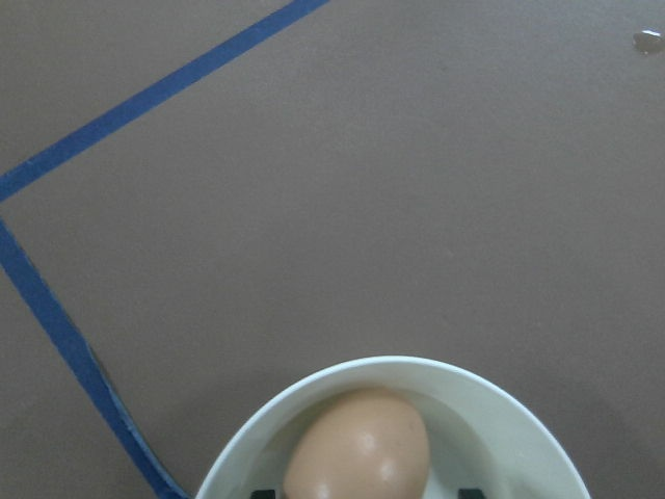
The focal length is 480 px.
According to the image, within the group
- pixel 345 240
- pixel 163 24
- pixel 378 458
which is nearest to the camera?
pixel 378 458

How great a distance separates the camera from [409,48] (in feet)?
0.776

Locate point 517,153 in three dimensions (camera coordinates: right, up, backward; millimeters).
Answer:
(86, 46, -226)

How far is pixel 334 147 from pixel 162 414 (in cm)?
13.1

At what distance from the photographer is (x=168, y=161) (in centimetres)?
20.9

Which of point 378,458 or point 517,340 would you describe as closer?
point 378,458

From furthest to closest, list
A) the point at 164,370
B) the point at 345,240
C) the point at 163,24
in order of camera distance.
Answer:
the point at 163,24 → the point at 345,240 → the point at 164,370

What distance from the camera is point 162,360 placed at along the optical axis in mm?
186

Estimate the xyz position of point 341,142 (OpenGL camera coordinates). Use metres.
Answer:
(0.004, 0.049, -0.219)

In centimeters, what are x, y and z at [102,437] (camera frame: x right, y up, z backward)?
(-8.5, -6.8, -17.7)

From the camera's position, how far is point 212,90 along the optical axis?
0.722ft

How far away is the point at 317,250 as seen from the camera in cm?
20.4

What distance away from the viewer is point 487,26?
0.802 ft

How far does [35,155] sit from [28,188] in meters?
0.015

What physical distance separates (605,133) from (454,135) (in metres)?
0.075

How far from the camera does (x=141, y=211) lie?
202mm

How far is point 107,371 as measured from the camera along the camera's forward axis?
18.3 centimetres

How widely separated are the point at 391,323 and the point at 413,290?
0.017 m

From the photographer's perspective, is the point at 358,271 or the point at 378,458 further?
the point at 358,271

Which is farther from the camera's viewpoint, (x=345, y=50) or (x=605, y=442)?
(x=345, y=50)

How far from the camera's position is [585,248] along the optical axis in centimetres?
21.5

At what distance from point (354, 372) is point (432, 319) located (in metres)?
0.056

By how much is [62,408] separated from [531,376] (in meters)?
0.182
